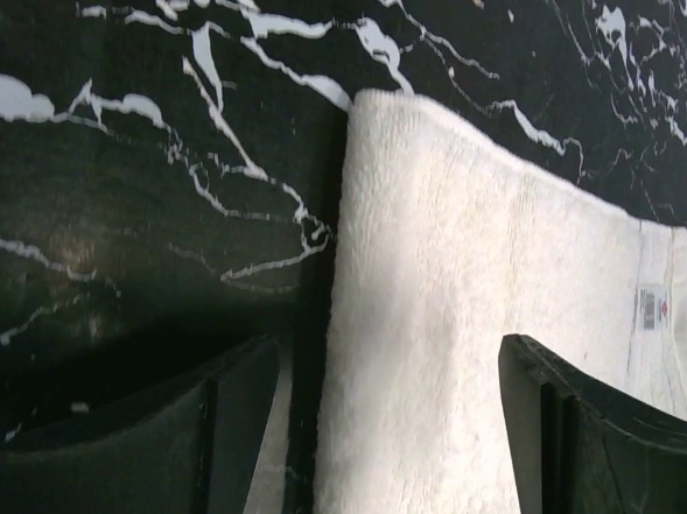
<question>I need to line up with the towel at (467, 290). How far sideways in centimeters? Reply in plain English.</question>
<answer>To be in line with the towel at (467, 290), the fingertips should slide 2.9 centimeters right.</answer>
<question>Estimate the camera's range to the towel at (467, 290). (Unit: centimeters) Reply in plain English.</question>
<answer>The distance between the lens and the towel at (467, 290) is 19.4 centimeters.</answer>
